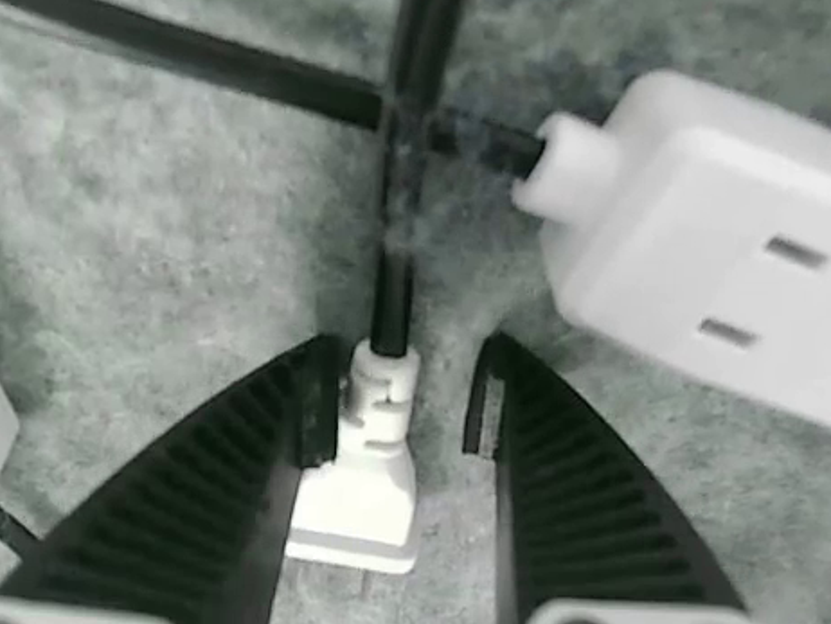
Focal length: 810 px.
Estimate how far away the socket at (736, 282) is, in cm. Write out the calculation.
Physical size ≈ 3.3 cm
Endpoints: (697, 380), (804, 119)
Size in the image = √((804 - 697)² + (380 - 119)²) = 282 px
Depth = focal length · physical size / size in the image = 810 · 3.3 / 282 = 9.5 cm
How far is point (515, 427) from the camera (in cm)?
10.6
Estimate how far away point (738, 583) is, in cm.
15.8
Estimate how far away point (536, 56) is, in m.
0.10
